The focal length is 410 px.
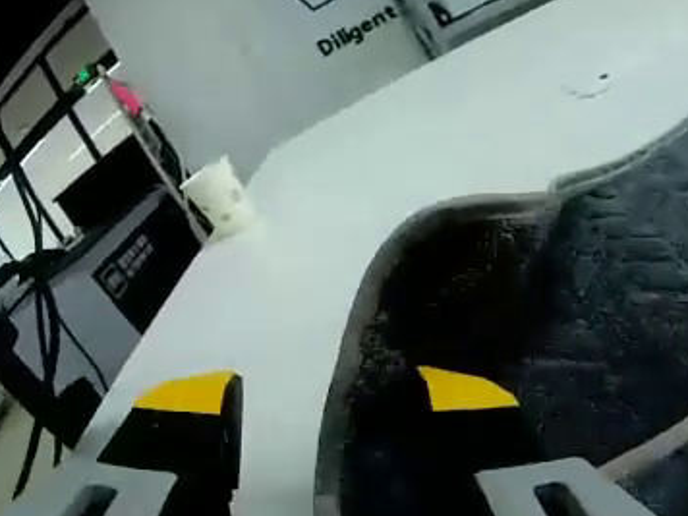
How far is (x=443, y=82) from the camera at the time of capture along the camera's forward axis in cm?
58.6

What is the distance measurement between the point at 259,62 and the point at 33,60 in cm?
225.9

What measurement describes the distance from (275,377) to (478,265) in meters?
0.120

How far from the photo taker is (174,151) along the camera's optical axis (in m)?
2.268

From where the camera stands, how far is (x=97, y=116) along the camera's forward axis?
2.894 meters

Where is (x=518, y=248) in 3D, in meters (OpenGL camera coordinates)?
(0.080, 0.002, -0.175)

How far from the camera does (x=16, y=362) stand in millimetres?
282

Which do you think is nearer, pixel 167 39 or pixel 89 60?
pixel 167 39

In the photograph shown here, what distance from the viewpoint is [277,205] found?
499mm

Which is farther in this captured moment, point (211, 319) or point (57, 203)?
point (57, 203)

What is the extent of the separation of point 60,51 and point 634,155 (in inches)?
152.45

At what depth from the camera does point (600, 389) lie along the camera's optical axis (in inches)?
4.09

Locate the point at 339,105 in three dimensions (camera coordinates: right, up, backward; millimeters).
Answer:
(-25, 942, -2414)

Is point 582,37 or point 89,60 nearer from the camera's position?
point 582,37

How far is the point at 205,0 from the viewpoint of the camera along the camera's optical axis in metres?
2.058

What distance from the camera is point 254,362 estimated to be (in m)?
0.236

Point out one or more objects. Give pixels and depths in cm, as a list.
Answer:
- white table (468, 128): 35.9 cm

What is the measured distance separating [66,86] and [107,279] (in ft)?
7.301
